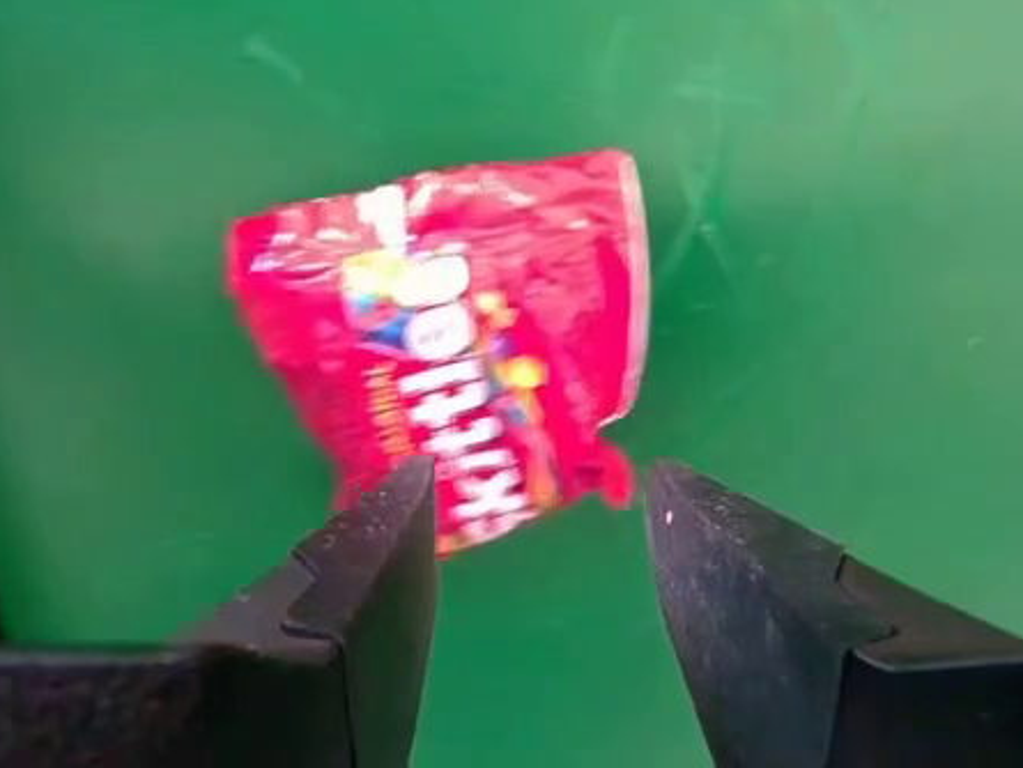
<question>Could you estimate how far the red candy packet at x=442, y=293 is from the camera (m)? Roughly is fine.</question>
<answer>Roughly 0.13 metres.</answer>
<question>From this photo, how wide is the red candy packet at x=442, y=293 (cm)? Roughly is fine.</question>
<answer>Roughly 7 centimetres.</answer>
